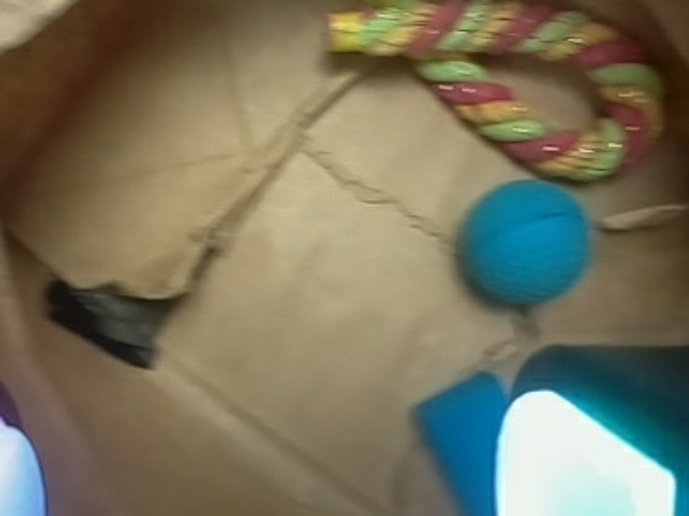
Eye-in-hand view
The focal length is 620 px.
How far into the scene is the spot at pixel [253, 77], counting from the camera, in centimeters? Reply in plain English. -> The spot at pixel [253, 77] lies at roughly 22.7 centimeters from the camera.
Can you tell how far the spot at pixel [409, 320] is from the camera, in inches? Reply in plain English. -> The spot at pixel [409, 320] appears at a camera distance of 9.1 inches.
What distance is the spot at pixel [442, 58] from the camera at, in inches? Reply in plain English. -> The distance between the lens and the spot at pixel [442, 58] is 8.7 inches.
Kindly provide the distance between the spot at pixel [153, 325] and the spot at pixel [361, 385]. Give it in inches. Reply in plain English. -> Measured in 3D, the distance from the spot at pixel [153, 325] to the spot at pixel [361, 385] is 3.1 inches.
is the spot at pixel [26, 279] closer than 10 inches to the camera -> Yes.
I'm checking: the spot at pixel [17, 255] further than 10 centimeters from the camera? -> Yes.
